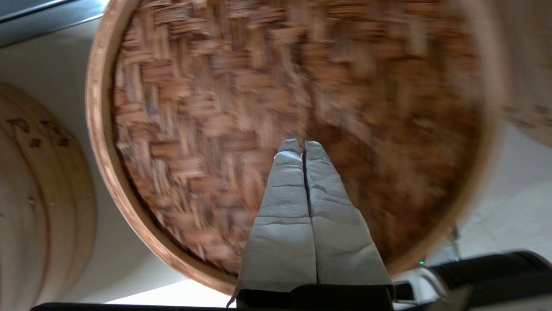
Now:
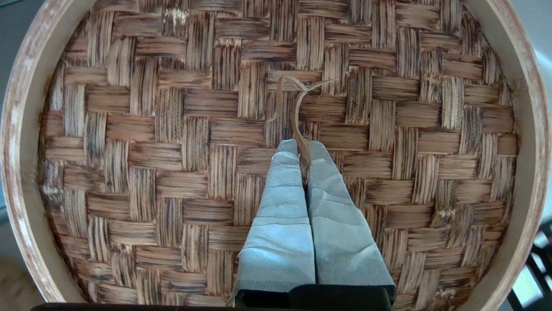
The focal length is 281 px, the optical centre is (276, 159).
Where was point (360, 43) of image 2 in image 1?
out of view
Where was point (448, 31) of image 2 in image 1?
out of view
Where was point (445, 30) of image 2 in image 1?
out of view
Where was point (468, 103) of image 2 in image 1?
out of view
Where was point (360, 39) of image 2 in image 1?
out of view
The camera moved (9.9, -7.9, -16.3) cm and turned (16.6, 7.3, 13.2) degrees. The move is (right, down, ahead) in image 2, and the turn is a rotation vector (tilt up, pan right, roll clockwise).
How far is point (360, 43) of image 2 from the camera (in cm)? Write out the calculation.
Match in image 1: out of view, so can't triangulate
Depth ≈ 15.2 cm
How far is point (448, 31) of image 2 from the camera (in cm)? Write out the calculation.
Match in image 1: out of view, so can't triangulate
Depth ≈ 15.2 cm
